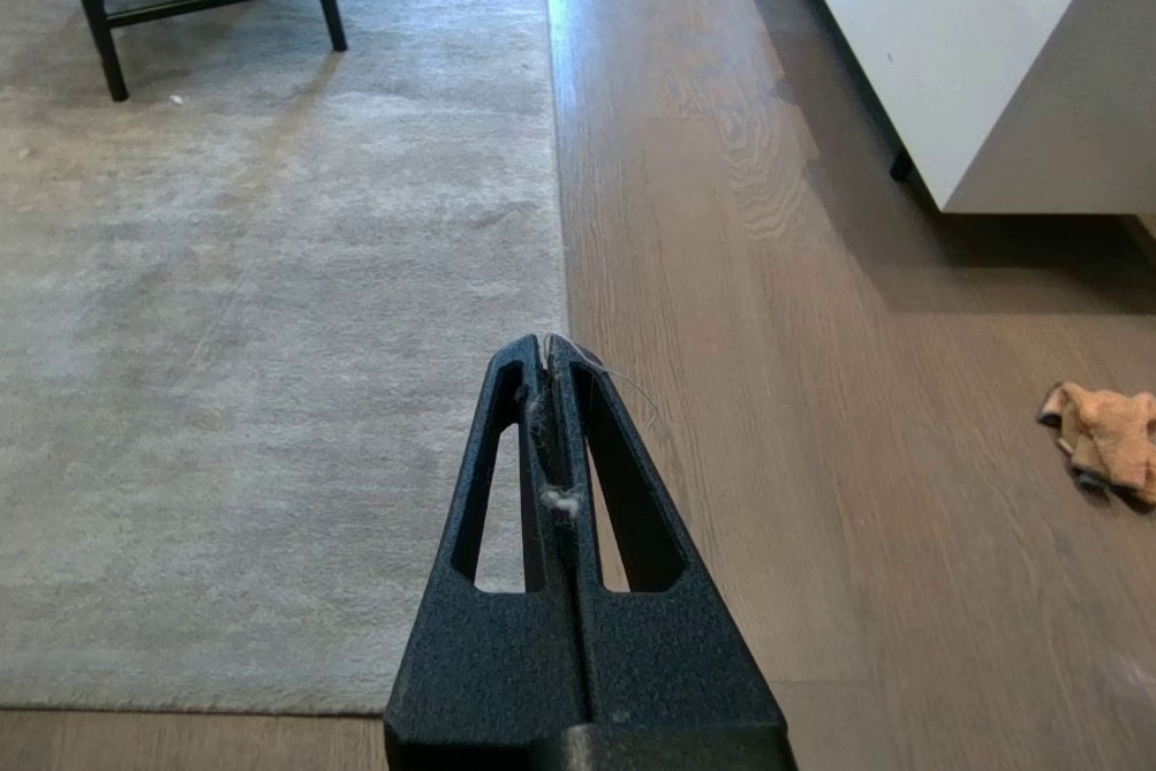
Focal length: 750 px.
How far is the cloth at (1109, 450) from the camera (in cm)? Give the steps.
True size: about 11.4 cm
Opposite edges: (1104, 492), (1117, 392)
Size in pixels = sqrt((1117 - 1104)^2 + (492 - 392)^2) = 101 px
Depth = focal length * true size / size in pixels = 750 * 11.4 / 101 = 84.7 cm
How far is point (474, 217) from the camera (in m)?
1.102
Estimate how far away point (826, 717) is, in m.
0.691
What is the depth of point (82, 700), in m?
0.710
